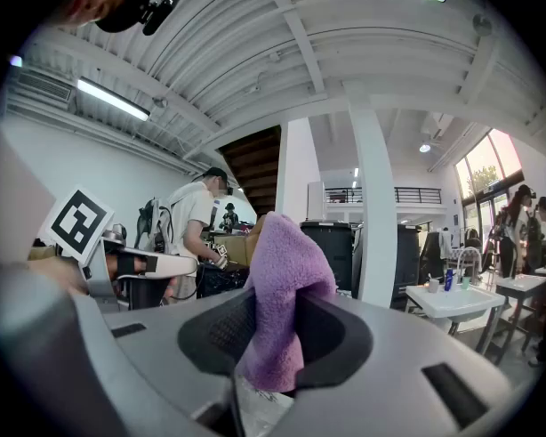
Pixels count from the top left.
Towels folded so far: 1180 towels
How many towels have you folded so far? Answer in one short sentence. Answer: I have folded 1180 towels so far.
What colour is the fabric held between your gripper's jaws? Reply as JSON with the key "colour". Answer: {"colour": "purple"}
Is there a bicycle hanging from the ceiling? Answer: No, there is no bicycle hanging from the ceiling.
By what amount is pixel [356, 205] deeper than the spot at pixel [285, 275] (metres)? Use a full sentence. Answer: Taking the spot at pixel [285, 275] as the reference, pixel [356, 205] is farther away by 4.97m.
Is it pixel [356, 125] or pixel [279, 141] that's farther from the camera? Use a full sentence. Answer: Between pixel [356, 125] and pixel [279, 141], the one lying at greater depth is pixel [279, 141].
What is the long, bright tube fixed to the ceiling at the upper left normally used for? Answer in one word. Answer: Lighting
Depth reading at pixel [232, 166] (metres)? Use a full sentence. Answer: The distance between the lens and pixel [232, 166] is 2.59m.
